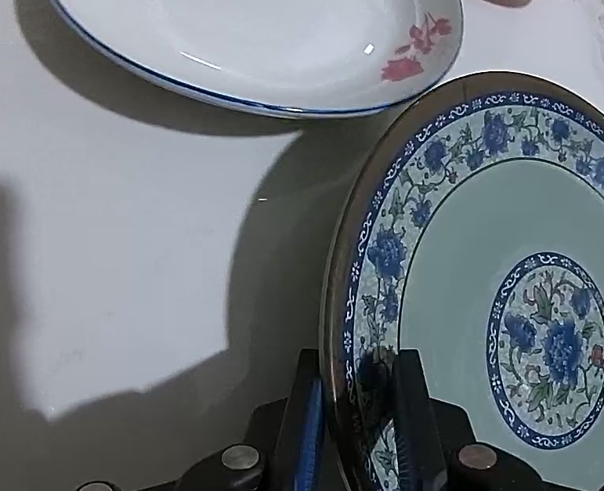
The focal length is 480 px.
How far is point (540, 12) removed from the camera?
0.885ft

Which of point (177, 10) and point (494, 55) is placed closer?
point (177, 10)

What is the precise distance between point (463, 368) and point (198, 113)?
12.1cm

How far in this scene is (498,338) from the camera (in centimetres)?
15.4

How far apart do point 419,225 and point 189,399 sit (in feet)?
0.280

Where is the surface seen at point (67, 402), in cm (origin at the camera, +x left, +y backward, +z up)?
(6.5, -11.6, -4.2)

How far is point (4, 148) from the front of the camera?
0.422ft

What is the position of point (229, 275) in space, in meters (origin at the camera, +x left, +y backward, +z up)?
(0.022, -0.143, -0.009)

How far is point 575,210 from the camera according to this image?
17.2 cm

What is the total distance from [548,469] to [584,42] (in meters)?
0.293

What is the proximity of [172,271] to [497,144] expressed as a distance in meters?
0.117

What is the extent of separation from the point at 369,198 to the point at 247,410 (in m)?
0.069

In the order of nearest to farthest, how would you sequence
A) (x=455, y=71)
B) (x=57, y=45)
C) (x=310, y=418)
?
(x=310, y=418)
(x=57, y=45)
(x=455, y=71)

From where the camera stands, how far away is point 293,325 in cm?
14.5

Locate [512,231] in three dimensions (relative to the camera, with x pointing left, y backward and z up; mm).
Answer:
(-75, -161, 5)

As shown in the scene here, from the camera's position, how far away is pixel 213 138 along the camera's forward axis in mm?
155

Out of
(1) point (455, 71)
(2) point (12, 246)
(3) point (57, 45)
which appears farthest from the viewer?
(1) point (455, 71)

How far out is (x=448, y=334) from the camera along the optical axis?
146 mm

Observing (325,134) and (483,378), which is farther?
(325,134)

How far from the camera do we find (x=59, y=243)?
5.02 inches

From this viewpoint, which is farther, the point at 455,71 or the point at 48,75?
the point at 455,71

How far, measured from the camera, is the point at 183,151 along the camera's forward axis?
15.0 centimetres

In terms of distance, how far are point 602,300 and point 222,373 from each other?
0.152 m
